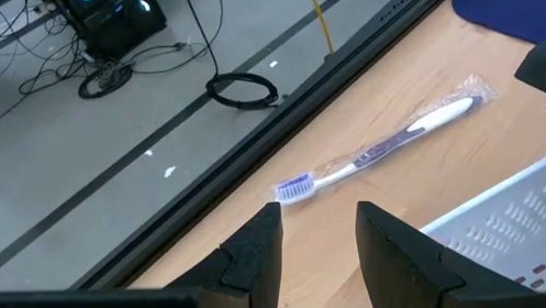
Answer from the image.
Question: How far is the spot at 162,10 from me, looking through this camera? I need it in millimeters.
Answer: It's 2269 mm away.

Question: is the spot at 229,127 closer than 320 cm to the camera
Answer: yes

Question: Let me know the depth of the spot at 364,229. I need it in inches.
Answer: Approximately 3.8 in.

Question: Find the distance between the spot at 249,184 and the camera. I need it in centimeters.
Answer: Its depth is about 28.4 cm.

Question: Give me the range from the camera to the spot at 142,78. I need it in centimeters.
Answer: Somewhere near 197.3 cm.

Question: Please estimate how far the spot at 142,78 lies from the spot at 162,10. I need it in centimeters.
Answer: Somewhere around 58.0 cm.

